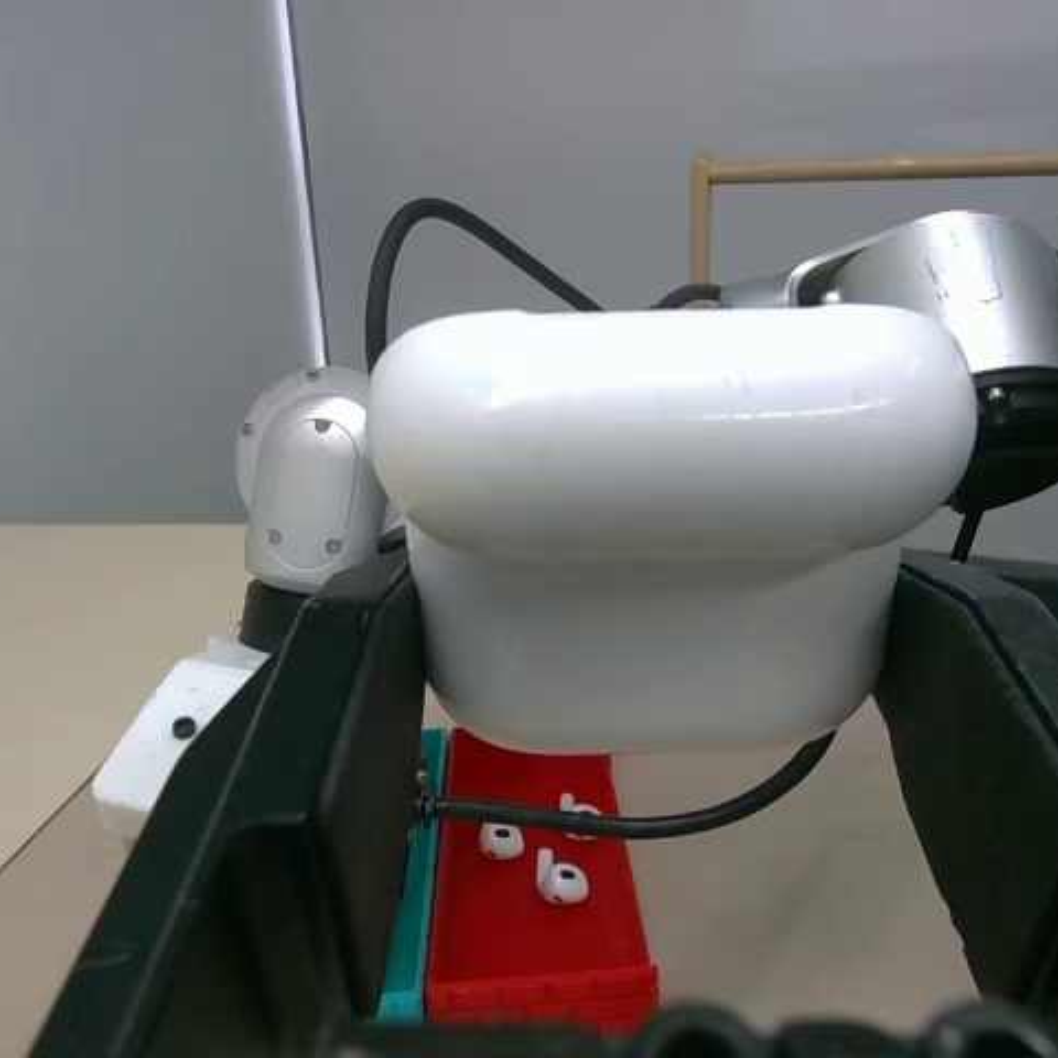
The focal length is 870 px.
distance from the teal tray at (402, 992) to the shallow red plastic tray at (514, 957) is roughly 38 millimetres
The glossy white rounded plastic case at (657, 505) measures 47 millimetres across.
